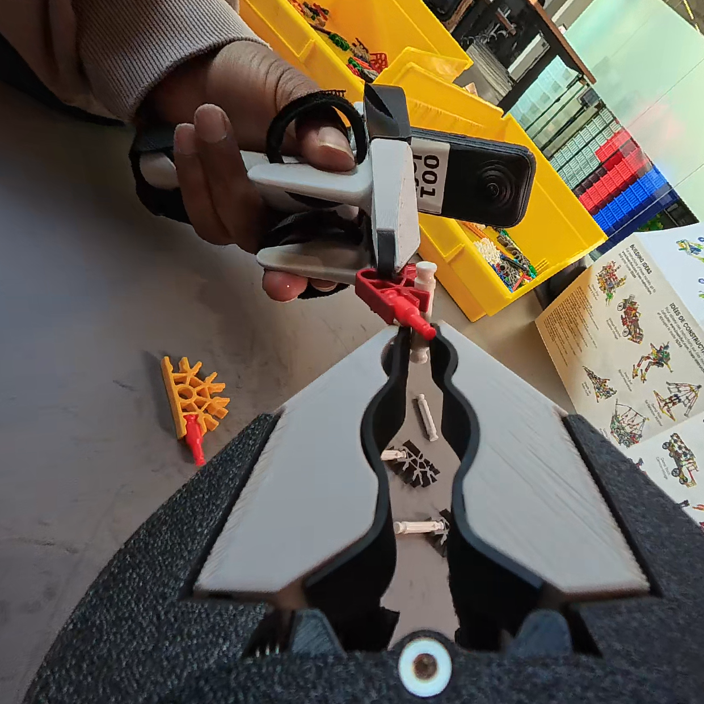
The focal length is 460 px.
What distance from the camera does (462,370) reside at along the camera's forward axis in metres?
0.109

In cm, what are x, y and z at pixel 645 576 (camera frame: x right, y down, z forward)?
(4.2, 3.2, 5.8)

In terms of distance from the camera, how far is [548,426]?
8.7 cm

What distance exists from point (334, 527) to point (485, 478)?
0.027 m

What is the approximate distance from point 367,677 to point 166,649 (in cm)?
2.7

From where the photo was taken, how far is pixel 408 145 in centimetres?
17.2

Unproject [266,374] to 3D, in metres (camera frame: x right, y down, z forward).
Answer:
(-0.042, 0.012, 0.250)

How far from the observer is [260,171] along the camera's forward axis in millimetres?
179

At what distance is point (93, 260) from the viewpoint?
0.232 meters

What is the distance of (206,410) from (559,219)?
0.544 m

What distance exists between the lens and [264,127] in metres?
0.225

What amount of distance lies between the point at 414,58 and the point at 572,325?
1.012ft

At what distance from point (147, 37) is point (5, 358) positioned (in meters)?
0.154

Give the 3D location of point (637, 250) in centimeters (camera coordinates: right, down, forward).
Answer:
(28.7, -10.2, 42.2)

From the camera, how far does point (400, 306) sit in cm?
12.9

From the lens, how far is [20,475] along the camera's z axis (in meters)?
0.168

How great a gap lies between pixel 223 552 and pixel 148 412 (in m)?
0.146

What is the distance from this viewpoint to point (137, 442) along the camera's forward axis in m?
0.194
